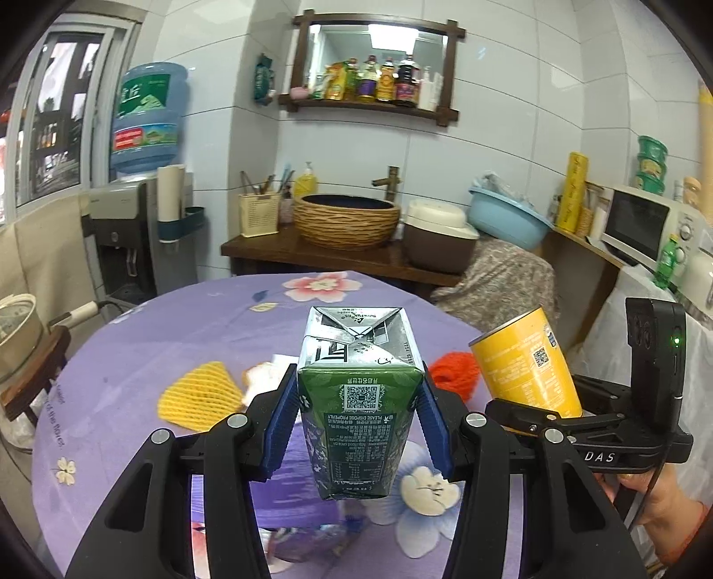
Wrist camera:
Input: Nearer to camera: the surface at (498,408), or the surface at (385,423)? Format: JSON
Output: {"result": "surface at (385,423)"}
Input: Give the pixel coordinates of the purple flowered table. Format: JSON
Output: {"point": [178, 320]}
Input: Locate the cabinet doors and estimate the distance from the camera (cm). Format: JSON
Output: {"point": null, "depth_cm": null}
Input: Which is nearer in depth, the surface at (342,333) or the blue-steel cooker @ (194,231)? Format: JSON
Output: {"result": null}
